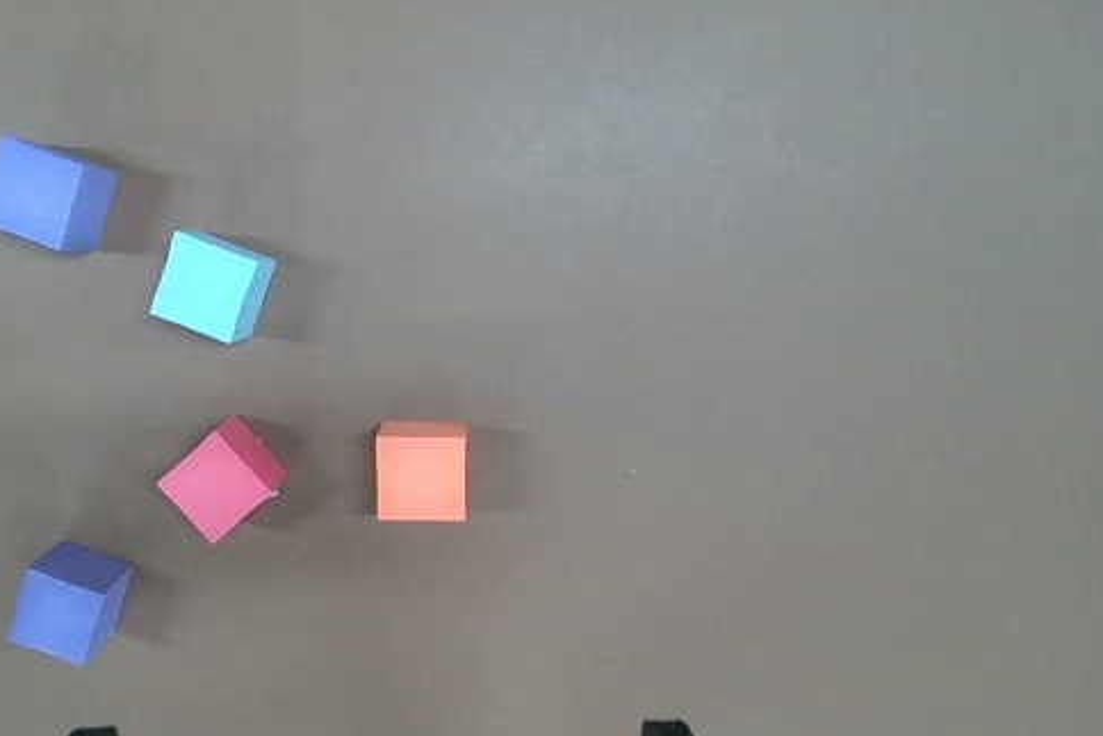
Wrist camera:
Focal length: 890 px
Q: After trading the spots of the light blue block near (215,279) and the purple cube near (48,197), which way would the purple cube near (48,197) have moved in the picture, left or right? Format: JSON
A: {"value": "right"}
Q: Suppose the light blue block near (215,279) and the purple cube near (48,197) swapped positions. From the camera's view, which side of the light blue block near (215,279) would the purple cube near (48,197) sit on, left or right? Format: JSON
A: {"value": "right"}
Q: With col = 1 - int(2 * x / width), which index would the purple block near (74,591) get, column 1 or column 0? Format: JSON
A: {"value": "column 1"}
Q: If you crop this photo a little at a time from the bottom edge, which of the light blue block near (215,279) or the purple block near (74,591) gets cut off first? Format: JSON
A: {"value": "the purple block"}
